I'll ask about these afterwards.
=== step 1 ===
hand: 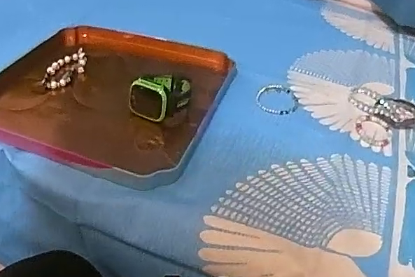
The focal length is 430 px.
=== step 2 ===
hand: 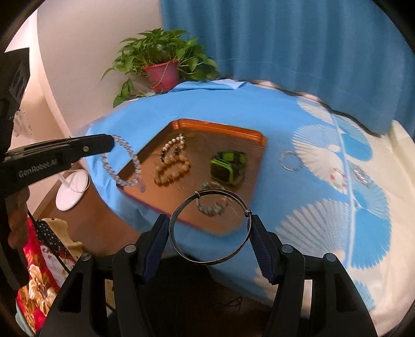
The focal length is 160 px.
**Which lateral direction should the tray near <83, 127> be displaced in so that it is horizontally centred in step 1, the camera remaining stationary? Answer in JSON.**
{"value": "right"}

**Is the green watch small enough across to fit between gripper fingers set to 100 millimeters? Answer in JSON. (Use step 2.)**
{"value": true}

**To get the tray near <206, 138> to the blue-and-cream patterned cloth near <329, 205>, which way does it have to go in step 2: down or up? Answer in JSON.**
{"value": "down"}

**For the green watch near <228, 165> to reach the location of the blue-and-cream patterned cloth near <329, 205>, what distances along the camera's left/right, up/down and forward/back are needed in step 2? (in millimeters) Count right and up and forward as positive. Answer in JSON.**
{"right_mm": 185, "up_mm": -69, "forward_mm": -24}

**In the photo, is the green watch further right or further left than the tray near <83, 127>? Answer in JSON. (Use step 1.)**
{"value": "right"}

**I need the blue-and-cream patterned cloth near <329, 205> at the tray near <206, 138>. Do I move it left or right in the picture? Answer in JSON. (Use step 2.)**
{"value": "left"}

